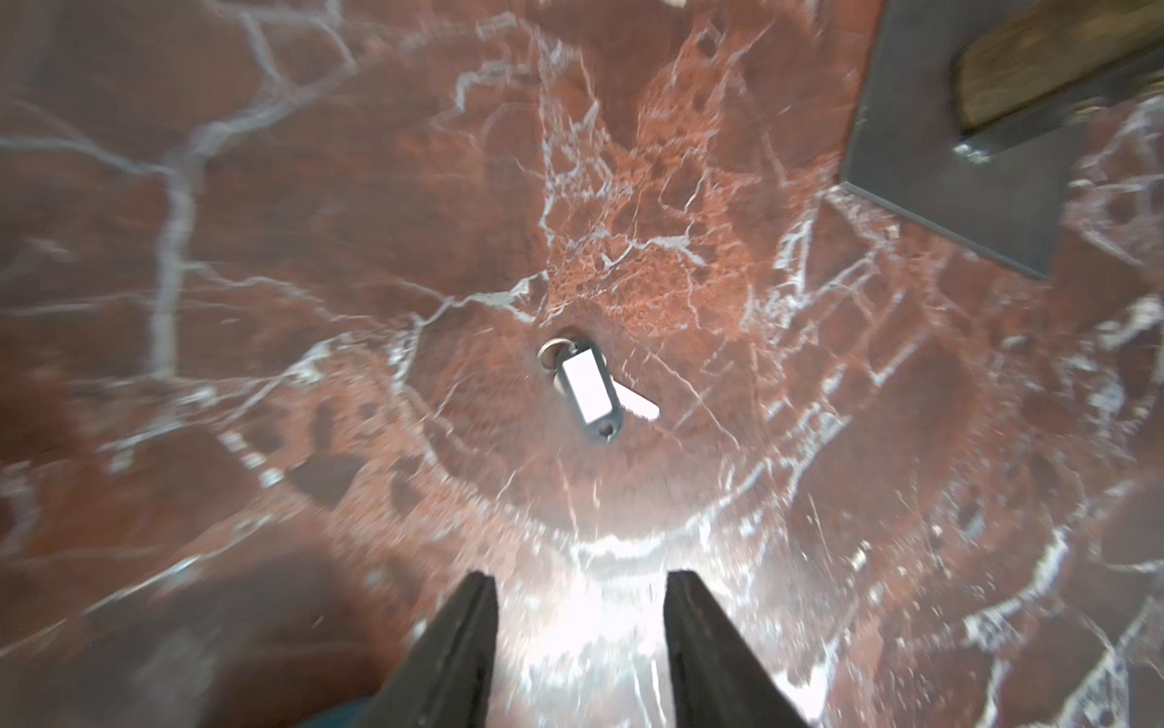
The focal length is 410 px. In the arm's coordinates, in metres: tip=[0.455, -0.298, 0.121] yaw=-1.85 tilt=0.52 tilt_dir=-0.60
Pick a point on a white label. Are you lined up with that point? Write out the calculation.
White label: pixel (579, 367)
Spot straight below the gripper: (544, 481)
Gap right in the picture ≈ 0.016 m
Gap up in the picture ≈ 0.049 m
Picture right, in the arm's axes = (cos(yaw), sin(yaw)) = (cos(-1.85), sin(-1.85)) = (-0.276, -0.961)
Picture up, in the arm's axes = (-sin(yaw), cos(yaw)) = (0.961, -0.276)
Move = gap right × picture right + gap up × picture up = 0.016 × (-0.276, -0.961) + 0.049 × (0.961, -0.276) = (0.043, -0.029) m
Goal = tip + move = (0.455, -0.298) + (0.043, -0.029) = (0.498, -0.327) m
Length of the move = √(0.043² + (-0.029)²) = 0.052 m
Lined up (within 0.02 m)? 0.052 ≥ 0.02, so no
